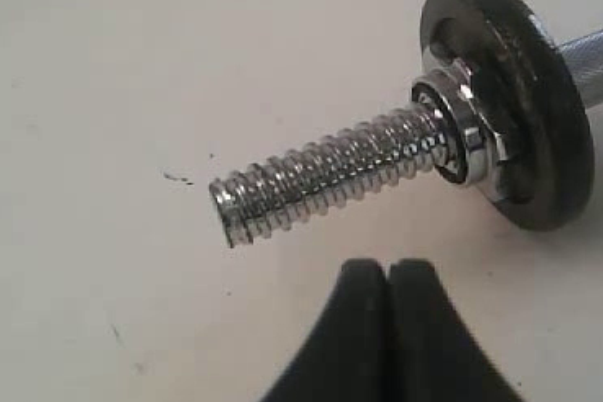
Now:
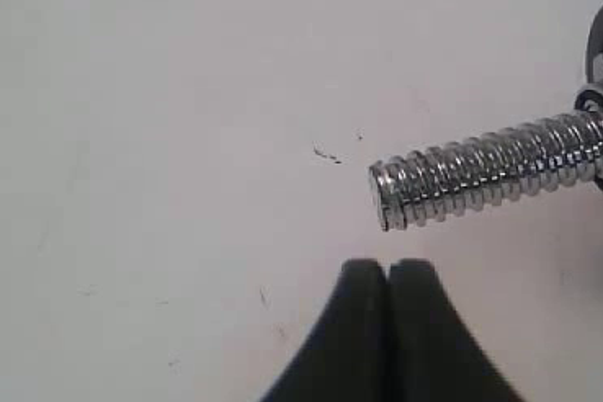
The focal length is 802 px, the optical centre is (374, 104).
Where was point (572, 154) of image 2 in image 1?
[408, 147]
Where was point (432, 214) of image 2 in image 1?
[276, 225]
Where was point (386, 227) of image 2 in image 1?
[231, 244]
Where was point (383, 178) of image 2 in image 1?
[221, 196]
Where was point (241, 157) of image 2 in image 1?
[83, 191]
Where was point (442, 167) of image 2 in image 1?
[280, 177]
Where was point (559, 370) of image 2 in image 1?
hidden
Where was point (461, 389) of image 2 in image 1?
on the gripper
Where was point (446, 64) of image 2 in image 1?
[292, 70]
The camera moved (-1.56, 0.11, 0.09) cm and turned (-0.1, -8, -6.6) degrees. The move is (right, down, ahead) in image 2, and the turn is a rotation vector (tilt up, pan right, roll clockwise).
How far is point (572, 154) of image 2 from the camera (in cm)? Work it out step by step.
Match in image 1: (408, 147)
Lens distortion: small
With the camera's turn undone = (408, 147) rotated by (0.1, 8, 6.6) degrees = (516, 156)
Parallax in x = 516 - 572 = -56 px
Pixels from centre = 516 - 374 = 142 px
Depth = (focal length * move right - pixels from centre * move ahead) / parallax = (802 * (-1.56) - 142 * 0.09) / (-56) = (-1251.12 - 12.78) / (-56) = -1263.9 / (-56) = 22.6 cm
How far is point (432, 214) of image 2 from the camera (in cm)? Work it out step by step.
Match in image 1: (276, 225)
Lens distortion: small
With the camera's turn undone = (276, 225) rotated by (0.1, 8, 6.6) degrees = (375, 217)
Parallax in x = 375 - 432 = -57 px
Pixels from centre = 375 - 374 = 1 px
Depth = (focal length * move right - pixels from centre * move ahead) / parallax = (802 * (-1.56) - 1 * 0.09) / (-57) = (-1251.12 - 0.09) / (-57) = -1251.21 / (-57) = 22.0 cm
